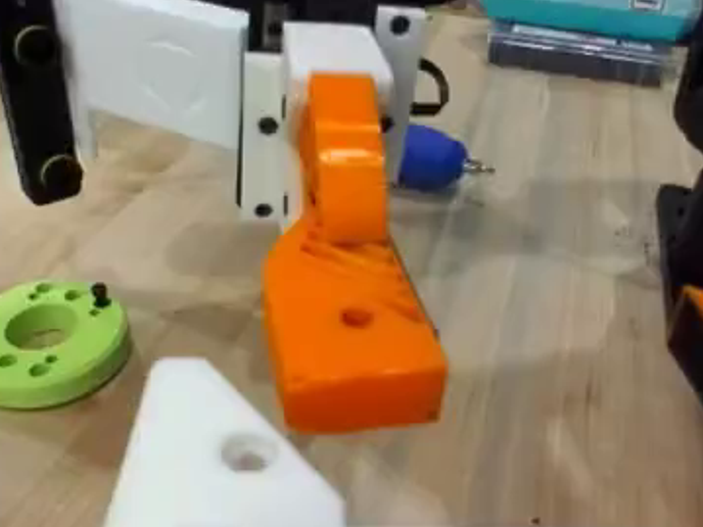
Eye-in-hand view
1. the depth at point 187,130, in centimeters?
It's 31.4cm away.
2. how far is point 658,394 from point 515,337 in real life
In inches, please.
Roughly 3.3in in a straight line.
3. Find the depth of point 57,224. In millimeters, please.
Looks like 503mm.
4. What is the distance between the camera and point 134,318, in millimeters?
Around 426mm.
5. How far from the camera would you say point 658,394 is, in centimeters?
It's about 39.8cm away.
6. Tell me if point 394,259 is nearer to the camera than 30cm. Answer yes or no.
Yes
